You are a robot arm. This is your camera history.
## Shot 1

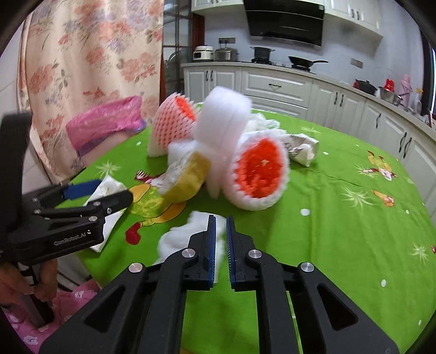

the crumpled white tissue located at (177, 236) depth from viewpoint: 0.132 m
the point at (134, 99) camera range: 0.367 m
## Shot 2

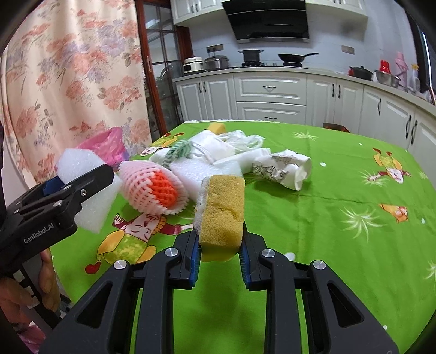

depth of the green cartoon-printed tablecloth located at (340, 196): 0.200 m
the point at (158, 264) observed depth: 0.065 m
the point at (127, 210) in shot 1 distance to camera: 0.199 m
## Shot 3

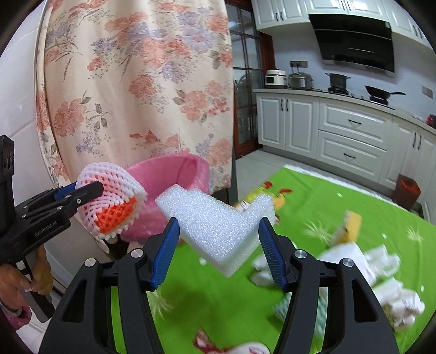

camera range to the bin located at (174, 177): 0.455 m
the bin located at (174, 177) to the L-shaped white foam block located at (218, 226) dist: 0.366 m
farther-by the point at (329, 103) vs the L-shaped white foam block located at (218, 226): 1.051 m
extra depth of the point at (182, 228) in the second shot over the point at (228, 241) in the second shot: 0.121 m
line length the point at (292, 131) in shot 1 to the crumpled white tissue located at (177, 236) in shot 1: 0.378 m
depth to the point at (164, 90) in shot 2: 1.934 m
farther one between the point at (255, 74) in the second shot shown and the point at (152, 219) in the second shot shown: the point at (255, 74) in the second shot shown
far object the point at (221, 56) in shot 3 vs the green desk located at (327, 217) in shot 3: the point at (221, 56) in shot 3
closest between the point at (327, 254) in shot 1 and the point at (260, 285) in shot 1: the point at (260, 285) in shot 1
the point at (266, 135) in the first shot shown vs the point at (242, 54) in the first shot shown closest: the point at (266, 135) in the first shot shown
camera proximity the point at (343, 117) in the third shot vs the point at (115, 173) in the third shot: the point at (115, 173) in the third shot
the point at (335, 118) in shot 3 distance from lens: 1.176 m
